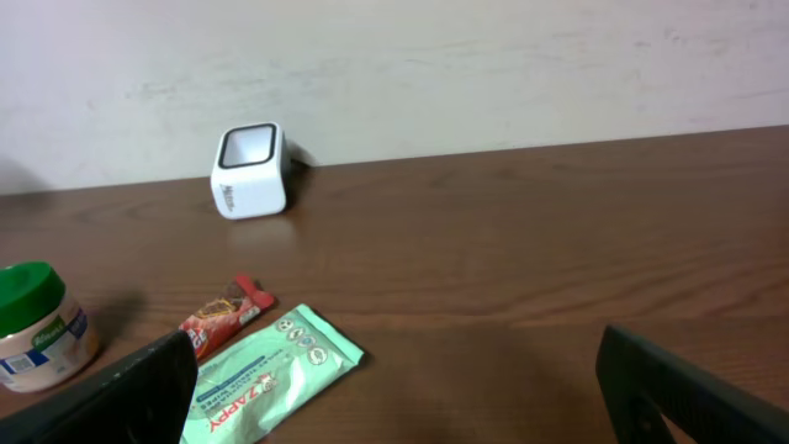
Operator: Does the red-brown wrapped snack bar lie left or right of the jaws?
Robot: Left.
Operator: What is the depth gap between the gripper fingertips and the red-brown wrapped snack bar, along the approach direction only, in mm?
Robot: Around 197 millimeters.
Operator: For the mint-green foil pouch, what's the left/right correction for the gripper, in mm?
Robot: 80 millimeters left.
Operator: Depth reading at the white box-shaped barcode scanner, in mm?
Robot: Around 482 millimeters.
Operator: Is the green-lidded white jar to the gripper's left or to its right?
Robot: Left.
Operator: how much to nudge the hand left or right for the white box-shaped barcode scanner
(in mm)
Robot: 172 millimeters left.
